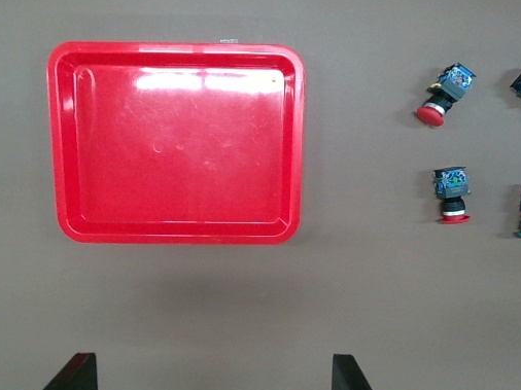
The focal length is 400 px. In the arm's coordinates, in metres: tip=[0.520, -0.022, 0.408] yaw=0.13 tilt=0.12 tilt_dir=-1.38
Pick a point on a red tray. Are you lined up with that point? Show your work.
Red tray: at (176, 140)
Where the gripper would land: (231, 195)
Gap right in the picture ≈ -0.074 m
Gap up in the picture ≈ 0.079 m
Picture right, in the arm's axes = (cos(yaw), sin(yaw)) = (cos(0.13), sin(0.13)) = (0.992, 0.130)
Picture up, in the arm's axes = (-sin(yaw), cos(yaw)) = (-0.130, 0.992)
Move = gap right × picture right + gap up × picture up = -0.074 × (0.992, 0.130) + 0.079 × (-0.130, 0.992) = (-0.084, 0.069) m
Target = tip + move = (0.520, -0.022) + (-0.084, 0.069) = (0.436, 0.047) m
Distance to move = √((-0.084)² + 0.069²) = 0.109 m
Lined up (within 0.02 m)? 0.109 ≥ 0.02, so no
